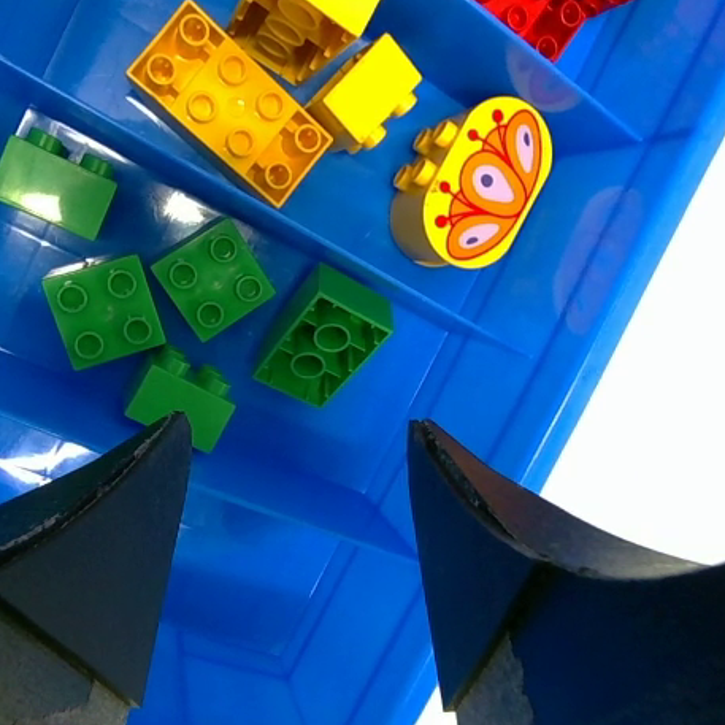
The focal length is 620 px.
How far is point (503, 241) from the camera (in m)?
0.23
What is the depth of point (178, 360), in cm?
20.8
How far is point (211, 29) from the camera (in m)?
0.20
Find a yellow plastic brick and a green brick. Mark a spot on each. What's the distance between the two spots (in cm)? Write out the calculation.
Yellow plastic brick: at (194, 72), depth ≈ 19.9 cm
Green brick: at (103, 303), depth ≈ 20.2 cm
Gap in the image plane ≈ 8.0 cm
Depth gap = 20.2 − 19.9 = 0.3 cm
Straight-line distance = √(gap in the image plane² + depth gap²) = √(8.0² + 0.3²) = 8.0 cm
